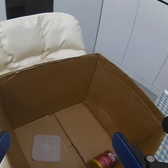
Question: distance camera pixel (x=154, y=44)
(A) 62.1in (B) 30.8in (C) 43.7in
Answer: (C)

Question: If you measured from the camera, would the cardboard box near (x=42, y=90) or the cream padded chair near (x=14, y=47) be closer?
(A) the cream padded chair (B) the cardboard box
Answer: (B)

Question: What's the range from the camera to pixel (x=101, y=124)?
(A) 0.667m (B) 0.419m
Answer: (B)

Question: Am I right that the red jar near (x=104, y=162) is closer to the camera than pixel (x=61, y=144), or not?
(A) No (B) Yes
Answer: (B)

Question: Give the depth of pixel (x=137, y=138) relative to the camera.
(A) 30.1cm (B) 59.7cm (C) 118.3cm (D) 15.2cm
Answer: (A)

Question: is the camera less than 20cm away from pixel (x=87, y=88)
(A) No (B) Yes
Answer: (A)

